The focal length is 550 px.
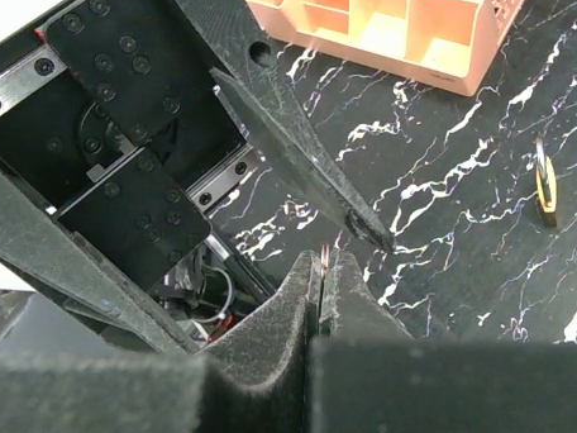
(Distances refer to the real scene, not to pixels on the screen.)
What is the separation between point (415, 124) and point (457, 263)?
0.573 ft

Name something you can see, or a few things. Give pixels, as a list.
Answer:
- ring (325, 253)

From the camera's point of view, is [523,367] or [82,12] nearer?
[523,367]

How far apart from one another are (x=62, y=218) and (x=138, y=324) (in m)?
0.05

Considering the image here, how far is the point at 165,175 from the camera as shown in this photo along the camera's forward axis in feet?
0.70

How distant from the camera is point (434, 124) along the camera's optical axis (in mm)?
612

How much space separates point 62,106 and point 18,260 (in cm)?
5.5

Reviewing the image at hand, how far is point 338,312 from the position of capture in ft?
0.32

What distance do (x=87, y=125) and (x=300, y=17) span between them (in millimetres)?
552

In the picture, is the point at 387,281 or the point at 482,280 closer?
the point at 482,280

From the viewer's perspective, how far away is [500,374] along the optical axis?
32 mm

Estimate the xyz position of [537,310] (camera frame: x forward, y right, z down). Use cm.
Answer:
(49.5, 23.5, 8.9)

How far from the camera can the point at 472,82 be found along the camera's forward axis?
0.59m

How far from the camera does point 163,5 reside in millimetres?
187

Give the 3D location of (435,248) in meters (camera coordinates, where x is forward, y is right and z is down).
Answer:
(0.564, 0.156, 0.034)

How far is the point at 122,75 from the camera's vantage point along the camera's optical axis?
0.624ft

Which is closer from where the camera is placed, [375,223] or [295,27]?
[375,223]

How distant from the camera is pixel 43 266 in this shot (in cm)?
17.0
